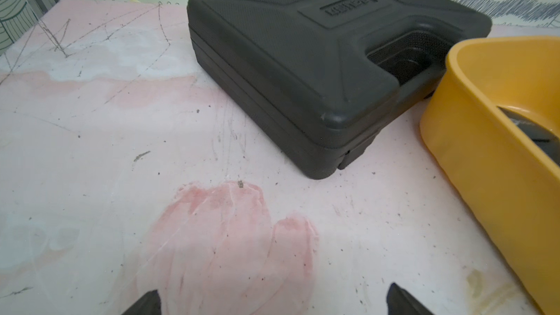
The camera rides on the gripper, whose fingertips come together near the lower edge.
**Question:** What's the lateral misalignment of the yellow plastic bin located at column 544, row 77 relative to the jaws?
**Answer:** Right: 25 cm

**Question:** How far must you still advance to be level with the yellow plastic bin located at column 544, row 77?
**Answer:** 17 cm

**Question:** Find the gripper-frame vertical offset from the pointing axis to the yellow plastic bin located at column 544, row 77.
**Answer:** Up: 6 cm

